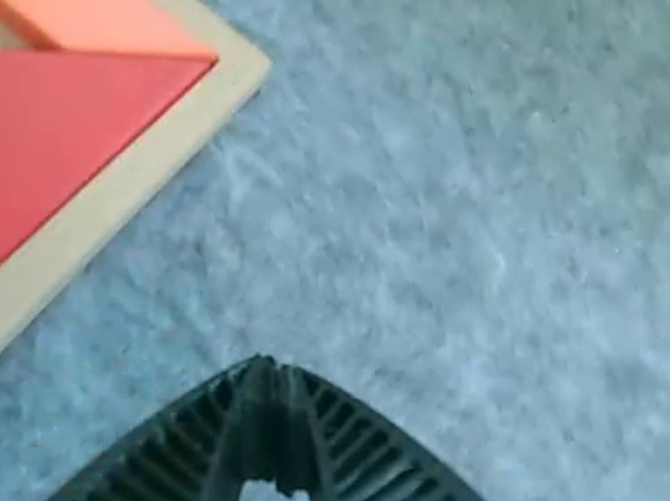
The real-world distance between the tray at (53, 270) and the red triangle at (2, 152) is approximately 26 mm.
The real-world distance between pixel (478, 452) and pixel (45, 382) is approximately 92 mm.
The real-world distance between pixel (646, 430) and pixel (611, 317) is approximately 29 mm.
The real-world distance between pixel (5, 474) and pixel (478, 176) is approximately 130 mm.
In camera coordinates, pixel (478, 452) has a depth of 171 mm.
The picture puts pixel (478, 176) at a depth of 202 mm.
For the red triangle at (2, 152) versus pixel (611, 317), the deeper object is pixel (611, 317).
Of pixel (45, 382) and pixel (646, 430), the more distant from the viewpoint is pixel (646, 430).
